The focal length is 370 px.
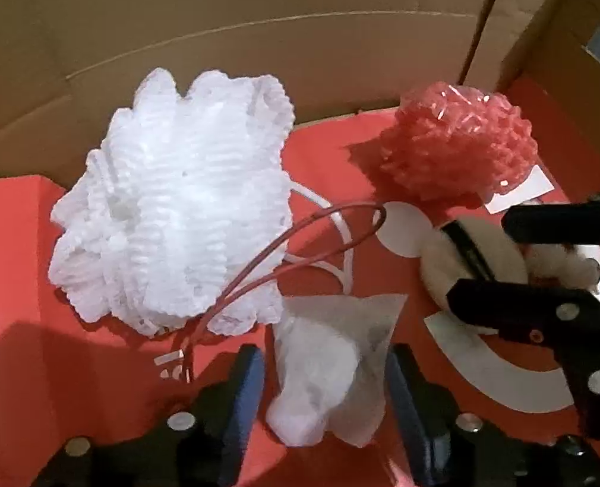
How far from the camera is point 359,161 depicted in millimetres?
184

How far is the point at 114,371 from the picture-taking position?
0.418 ft

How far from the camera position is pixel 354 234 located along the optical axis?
16.3cm

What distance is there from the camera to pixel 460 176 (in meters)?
0.149

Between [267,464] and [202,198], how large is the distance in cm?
9.6

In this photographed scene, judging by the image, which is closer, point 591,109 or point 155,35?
point 155,35

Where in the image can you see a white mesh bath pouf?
[175,200]

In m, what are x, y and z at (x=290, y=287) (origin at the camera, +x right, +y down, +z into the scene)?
(-0.004, 0.018, 0.148)

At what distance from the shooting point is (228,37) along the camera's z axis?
0.428 ft

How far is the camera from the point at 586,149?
181 millimetres

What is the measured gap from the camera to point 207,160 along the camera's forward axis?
9.9 centimetres

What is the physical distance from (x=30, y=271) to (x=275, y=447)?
12.1 cm

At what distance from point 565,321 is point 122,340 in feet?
0.517

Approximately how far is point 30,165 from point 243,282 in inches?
4.82

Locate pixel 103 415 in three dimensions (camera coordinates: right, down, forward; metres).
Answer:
(-0.078, 0.065, 0.116)

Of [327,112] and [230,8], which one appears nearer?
[230,8]

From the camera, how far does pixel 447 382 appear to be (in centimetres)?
13.2

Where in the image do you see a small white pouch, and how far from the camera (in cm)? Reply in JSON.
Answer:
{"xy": [332, 372], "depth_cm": 12.2}

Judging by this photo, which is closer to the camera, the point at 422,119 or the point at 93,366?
the point at 93,366
